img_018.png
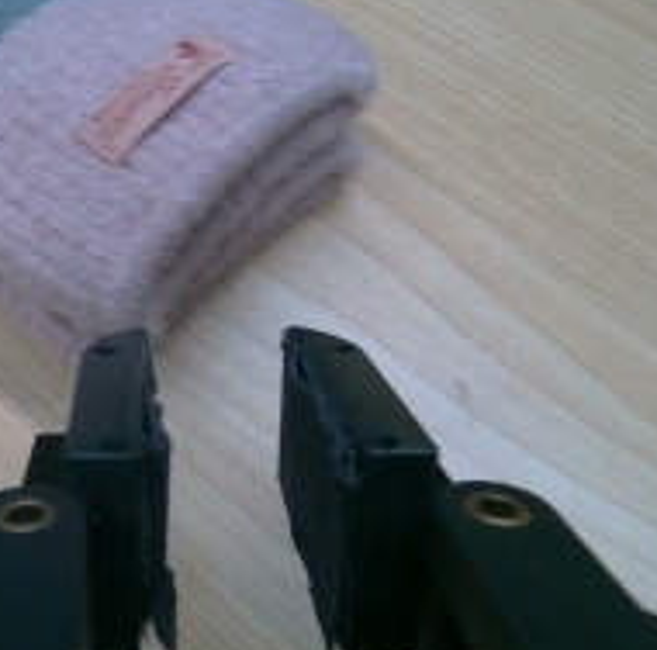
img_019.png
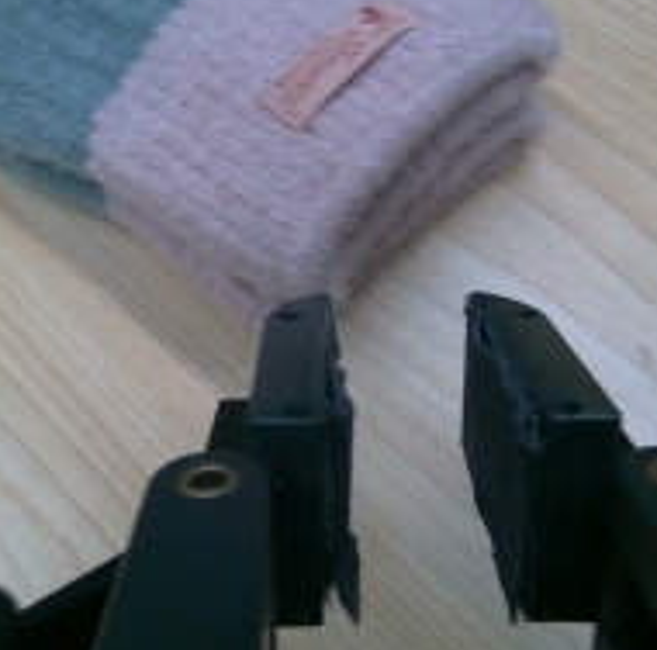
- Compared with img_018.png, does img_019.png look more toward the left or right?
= left
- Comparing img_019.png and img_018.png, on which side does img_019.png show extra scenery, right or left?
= left
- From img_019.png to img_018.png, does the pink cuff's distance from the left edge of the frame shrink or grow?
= shrink
